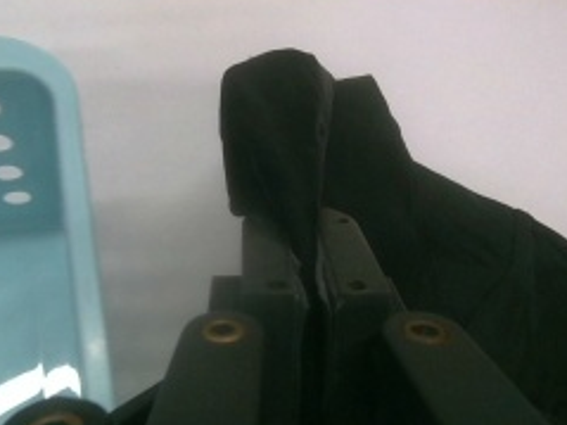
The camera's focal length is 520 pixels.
Find the distance between pixel 518,138 and the camera.
A: 19.9 in
B: 11.1 in
C: 6.1 in
D: 3.4 in
Answer:
B
between pixel 34,122 and pixel 115,352 which is further from camera
A: pixel 34,122
B: pixel 115,352
Answer:
B
Tell me how far into the scene pixel 468,347 sits, measured from the camera.
A: 1.1 in
B: 0.7 in
C: 2.8 in
D: 1.8 in
Answer:
C
How far is pixel 200,369 from me, looking through this camera?
A: 4.3 in
B: 2.5 in
Answer:
B
How far is it from pixel 468,347 over to pixel 200,369?
A: 0.4 in
B: 0.3 in
C: 1.4 in
D: 0.8 in
Answer:
C
Along the viewing direction, how far away is pixel 67,331?
A: 17.7 in
B: 11.0 in
C: 6.8 in
Answer:
C
